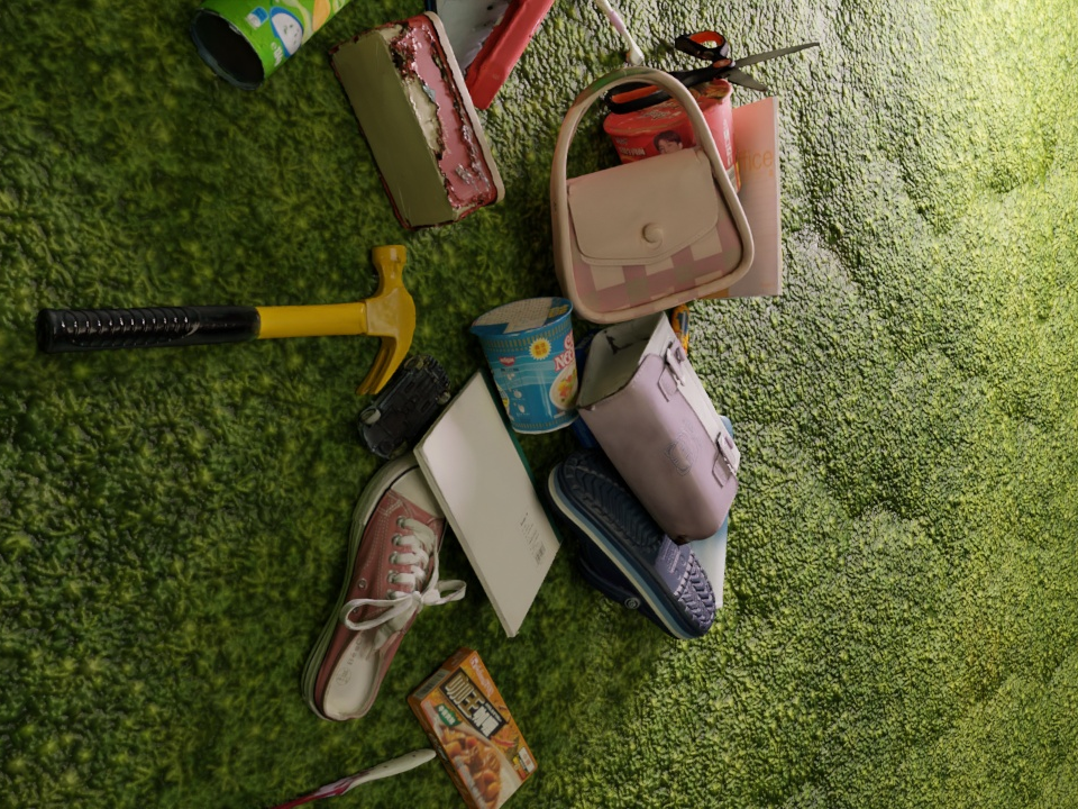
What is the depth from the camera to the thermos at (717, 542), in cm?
117.1
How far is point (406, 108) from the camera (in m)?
0.84
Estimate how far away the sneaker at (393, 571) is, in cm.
88.0
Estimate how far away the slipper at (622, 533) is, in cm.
107.1
